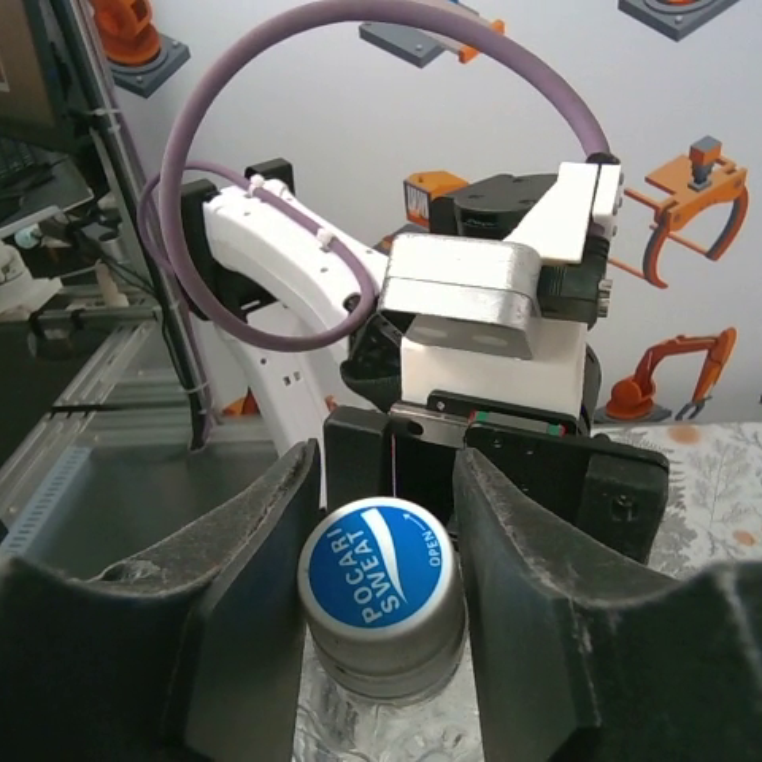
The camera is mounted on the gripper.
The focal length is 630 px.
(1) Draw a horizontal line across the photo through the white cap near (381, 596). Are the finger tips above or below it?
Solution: above
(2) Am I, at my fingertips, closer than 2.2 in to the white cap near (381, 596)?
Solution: yes
